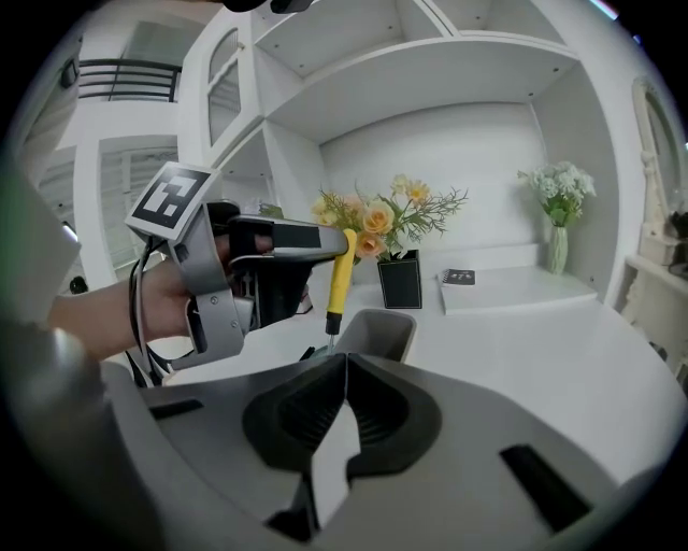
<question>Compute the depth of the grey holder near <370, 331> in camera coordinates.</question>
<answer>9.6 in.</answer>
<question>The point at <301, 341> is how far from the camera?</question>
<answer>13.6 in.</answer>
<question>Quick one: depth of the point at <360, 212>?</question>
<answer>8.6 in.</answer>
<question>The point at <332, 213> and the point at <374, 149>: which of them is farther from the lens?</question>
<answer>The point at <374, 149>.</answer>
